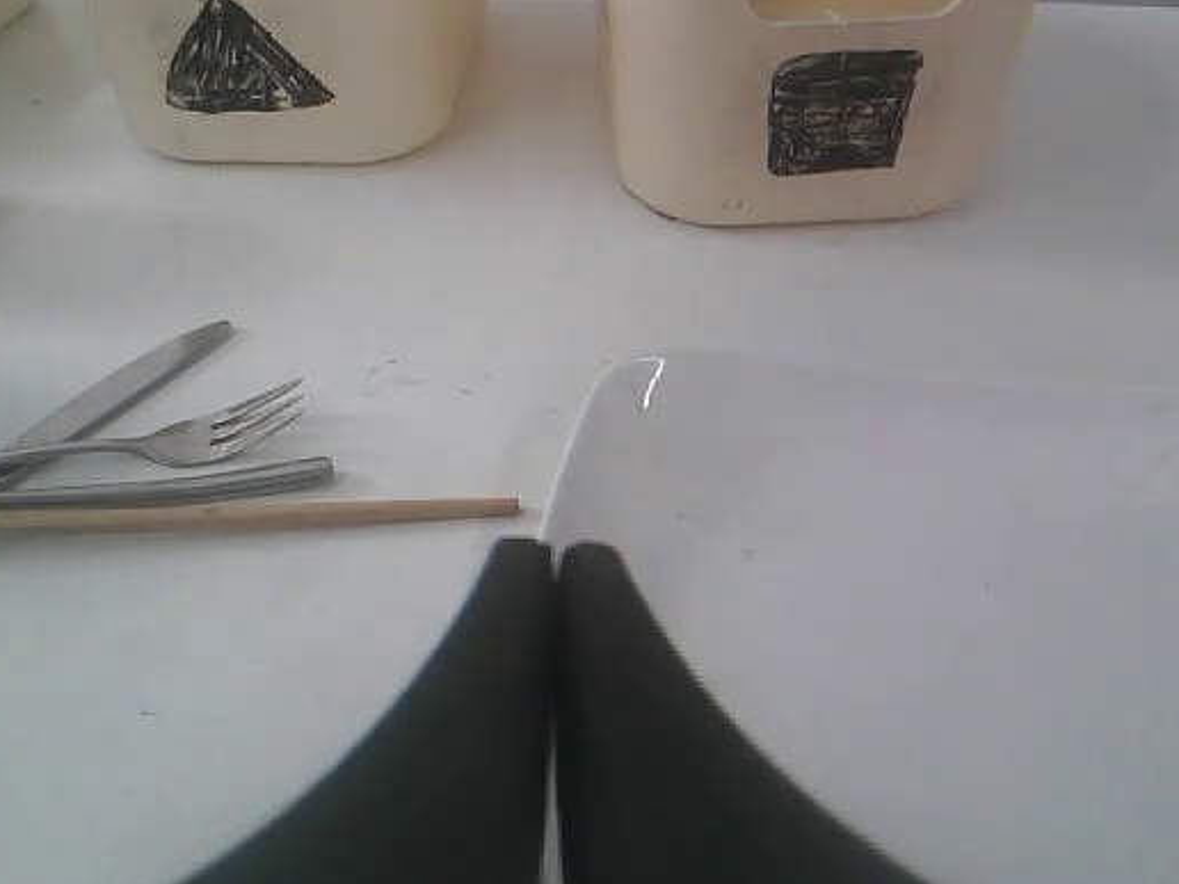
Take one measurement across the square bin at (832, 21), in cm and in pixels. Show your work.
Actual size ≈ 16.0 cm
Edge pixels: (604, 21), (1029, 21)
Size in pixels = 1029 - 604 = 425 px
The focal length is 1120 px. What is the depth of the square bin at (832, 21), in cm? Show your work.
Depth = focal length * actual size / size in pixels = 1120 * 16.0 / 425 = 42.2 cm
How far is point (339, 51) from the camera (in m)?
0.503
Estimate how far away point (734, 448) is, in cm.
38.0
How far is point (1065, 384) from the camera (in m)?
0.396
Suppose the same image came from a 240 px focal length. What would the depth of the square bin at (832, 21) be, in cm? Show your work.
Depth = focal length * actual size / size in pixels = 240 * 16.0 / 425 = 9.0 cm
